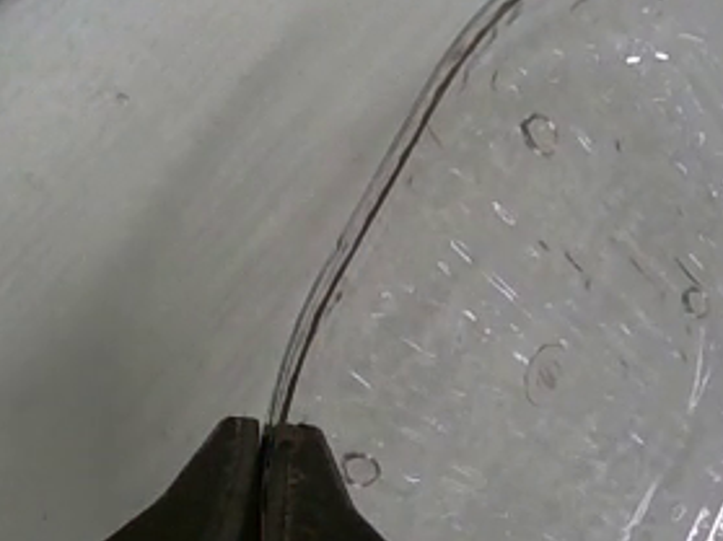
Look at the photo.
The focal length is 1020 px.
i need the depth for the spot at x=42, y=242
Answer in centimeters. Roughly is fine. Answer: 20
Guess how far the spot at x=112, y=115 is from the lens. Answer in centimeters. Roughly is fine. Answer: 20
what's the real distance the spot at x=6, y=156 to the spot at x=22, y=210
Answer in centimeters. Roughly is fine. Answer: 1
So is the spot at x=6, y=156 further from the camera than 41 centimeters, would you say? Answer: No.
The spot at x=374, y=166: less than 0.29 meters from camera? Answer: Yes.
